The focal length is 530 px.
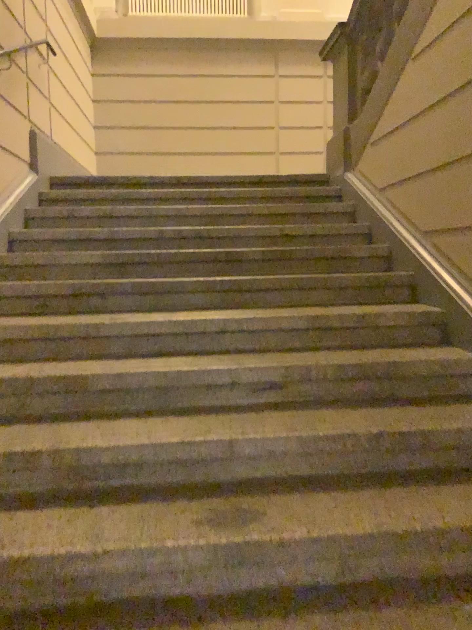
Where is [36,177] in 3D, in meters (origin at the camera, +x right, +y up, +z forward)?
(-1.43, 0.94, 3.79)

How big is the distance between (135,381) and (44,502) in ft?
1.66

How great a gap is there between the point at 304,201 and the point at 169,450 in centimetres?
268

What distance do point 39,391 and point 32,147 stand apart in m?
2.10

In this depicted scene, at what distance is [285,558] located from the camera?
1327 mm

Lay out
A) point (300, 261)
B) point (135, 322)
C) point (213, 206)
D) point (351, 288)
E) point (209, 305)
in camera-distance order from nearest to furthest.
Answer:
point (135, 322), point (209, 305), point (351, 288), point (300, 261), point (213, 206)

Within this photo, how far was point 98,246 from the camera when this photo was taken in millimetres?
3082

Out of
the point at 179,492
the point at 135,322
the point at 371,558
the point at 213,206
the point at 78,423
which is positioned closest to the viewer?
the point at 371,558

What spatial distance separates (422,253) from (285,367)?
1009 mm

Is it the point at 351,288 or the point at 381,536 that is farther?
the point at 351,288

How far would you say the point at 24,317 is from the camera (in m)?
2.35

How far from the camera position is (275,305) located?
256 cm

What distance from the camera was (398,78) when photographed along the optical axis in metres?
2.89

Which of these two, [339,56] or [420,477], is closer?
[420,477]

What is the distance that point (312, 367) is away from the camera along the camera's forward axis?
2.06 m

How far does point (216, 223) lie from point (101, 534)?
243cm

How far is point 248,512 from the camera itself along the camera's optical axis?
149 centimetres

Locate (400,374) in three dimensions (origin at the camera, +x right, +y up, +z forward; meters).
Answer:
(0.65, -0.26, 2.06)

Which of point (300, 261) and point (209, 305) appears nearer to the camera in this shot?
point (209, 305)

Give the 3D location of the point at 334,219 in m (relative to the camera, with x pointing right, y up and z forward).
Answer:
(0.69, 0.61, 3.63)

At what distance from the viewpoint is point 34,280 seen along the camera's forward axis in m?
2.64

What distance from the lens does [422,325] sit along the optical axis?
2.39m

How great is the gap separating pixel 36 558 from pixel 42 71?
382 centimetres
